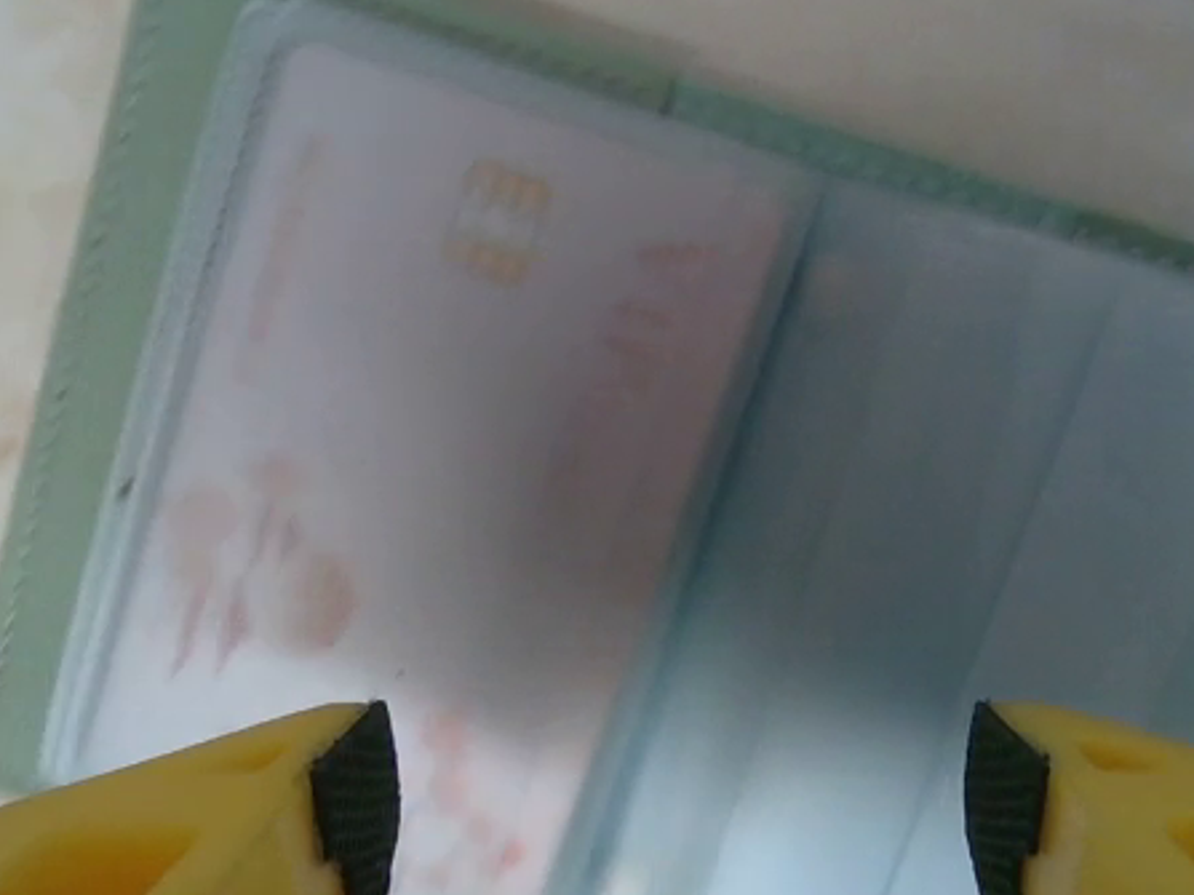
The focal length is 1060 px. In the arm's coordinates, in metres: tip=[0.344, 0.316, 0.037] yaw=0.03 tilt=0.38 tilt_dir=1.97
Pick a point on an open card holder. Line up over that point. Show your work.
Open card holder: pixel (76, 455)
Where the gripper would land: (705, 680)
Gap right in the picture ≈ -0.074 m
Gap up in the picture ≈ 0.021 m
Picture right, in the arm's axes = (cos(yaw), sin(yaw)) = (cos(0.03), sin(0.03)) = (1.000, 0.030)
Picture up, in the arm's axes = (-sin(yaw), cos(yaw)) = (-0.030, 1.000)
Move = gap right × picture right + gap up × picture up = -0.074 × (1.000, 0.030) + 0.021 × (-0.030, 1.000) = (-0.075, 0.019) m
New position = tip + move = (0.344, 0.316) + (-0.075, 0.019) = (0.269, 0.335) m
Length of the move = √((-0.075)² + 0.019²) = 0.077 m
Lined up to begin with (within 0.02 m)? 0.077 ≥ 0.02, so no
